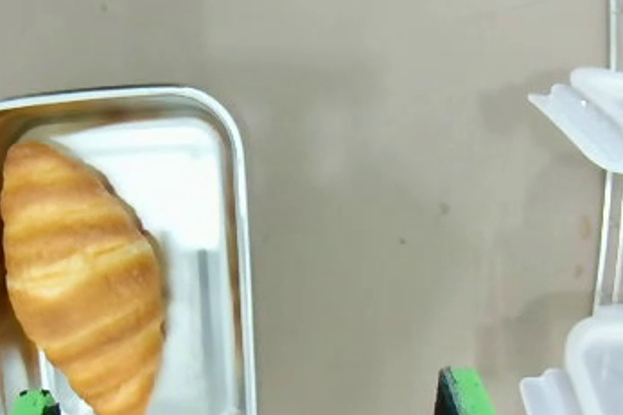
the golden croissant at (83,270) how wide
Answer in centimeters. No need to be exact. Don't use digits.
seven centimetres
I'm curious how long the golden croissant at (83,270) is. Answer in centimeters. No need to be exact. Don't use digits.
twelve centimetres
